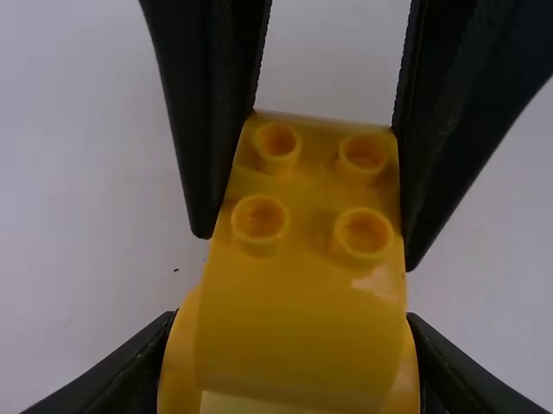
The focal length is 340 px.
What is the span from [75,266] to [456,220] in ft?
0.453

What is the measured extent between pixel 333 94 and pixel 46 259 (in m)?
0.135

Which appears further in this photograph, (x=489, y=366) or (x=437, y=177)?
(x=489, y=366)

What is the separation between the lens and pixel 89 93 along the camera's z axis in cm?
15.7

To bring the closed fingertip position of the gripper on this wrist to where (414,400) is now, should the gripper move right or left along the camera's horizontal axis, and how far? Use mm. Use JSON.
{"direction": "right", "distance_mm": 24}

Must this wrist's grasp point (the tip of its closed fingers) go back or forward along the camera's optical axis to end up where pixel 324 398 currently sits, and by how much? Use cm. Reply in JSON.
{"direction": "back", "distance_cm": 3.7}

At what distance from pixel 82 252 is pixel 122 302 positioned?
0.082 ft

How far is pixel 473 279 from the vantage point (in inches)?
4.52

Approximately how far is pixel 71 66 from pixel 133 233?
105mm

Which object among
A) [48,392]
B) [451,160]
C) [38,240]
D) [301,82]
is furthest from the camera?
[301,82]

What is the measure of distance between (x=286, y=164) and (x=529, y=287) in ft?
0.340

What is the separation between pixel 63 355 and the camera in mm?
101

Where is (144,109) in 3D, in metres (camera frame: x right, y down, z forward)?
(-0.063, -0.046, 0.152)

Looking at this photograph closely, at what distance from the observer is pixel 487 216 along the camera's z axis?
12.7 centimetres

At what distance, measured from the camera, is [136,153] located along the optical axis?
139 mm

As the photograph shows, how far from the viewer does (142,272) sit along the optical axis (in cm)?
11.4

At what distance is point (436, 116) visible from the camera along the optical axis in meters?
0.051

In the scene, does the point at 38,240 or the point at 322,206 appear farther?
the point at 38,240

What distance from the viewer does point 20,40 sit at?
175 millimetres

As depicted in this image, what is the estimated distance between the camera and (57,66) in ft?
0.544

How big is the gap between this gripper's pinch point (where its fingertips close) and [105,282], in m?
0.063

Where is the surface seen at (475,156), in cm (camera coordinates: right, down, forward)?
(2.7, -0.8, 4.8)

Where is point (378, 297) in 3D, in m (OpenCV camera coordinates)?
(0.016, 0.014, 0.055)

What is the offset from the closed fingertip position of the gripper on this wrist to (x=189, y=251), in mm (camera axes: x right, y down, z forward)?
(-34, -20, 23)

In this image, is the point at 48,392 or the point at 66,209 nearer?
the point at 48,392

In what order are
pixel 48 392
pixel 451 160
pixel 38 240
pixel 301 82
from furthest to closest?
pixel 301 82, pixel 38 240, pixel 48 392, pixel 451 160

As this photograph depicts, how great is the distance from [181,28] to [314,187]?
33 mm
